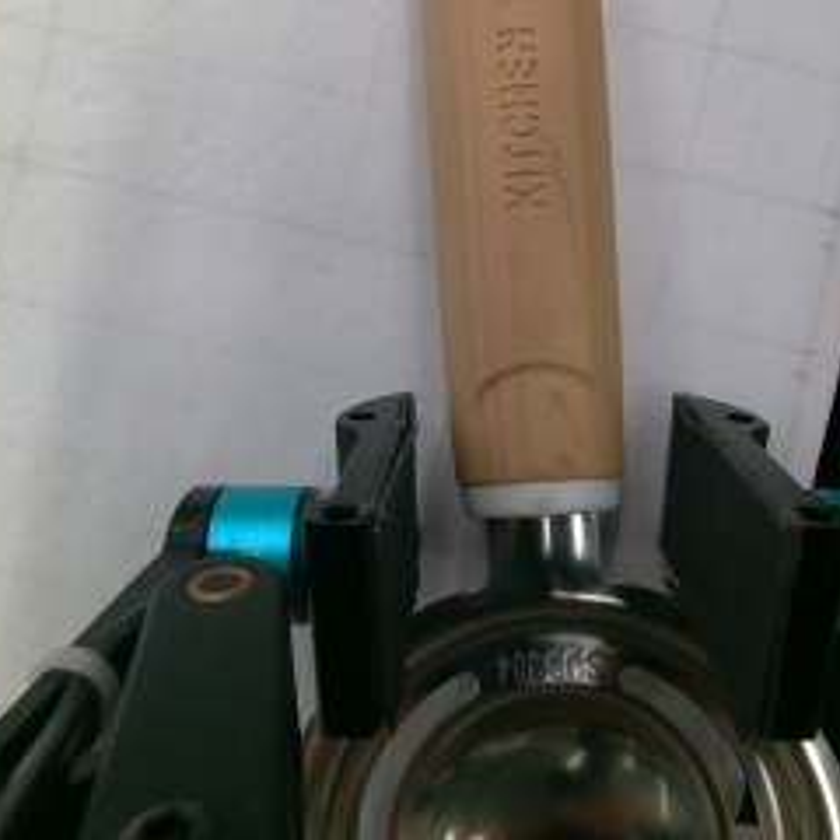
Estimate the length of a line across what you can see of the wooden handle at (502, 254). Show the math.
Real size: about 2.1 cm
Opposite edges: (437, 258), (612, 248)
Size in the image = sqrt((612 - 437)^2 + (258 - 248)^2) = 175 px
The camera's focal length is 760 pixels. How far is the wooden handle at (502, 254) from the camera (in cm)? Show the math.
Distance = focal length * real size / size in the image = 760 * 2.1 / 175 = 9.1 cm
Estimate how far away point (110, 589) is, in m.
0.11
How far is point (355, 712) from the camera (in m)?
0.07
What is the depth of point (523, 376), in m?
0.08
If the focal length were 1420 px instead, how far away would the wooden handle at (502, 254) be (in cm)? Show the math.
Distance = focal length * real size / size in the image = 1420 * 2.1 / 175 = 17.0 cm
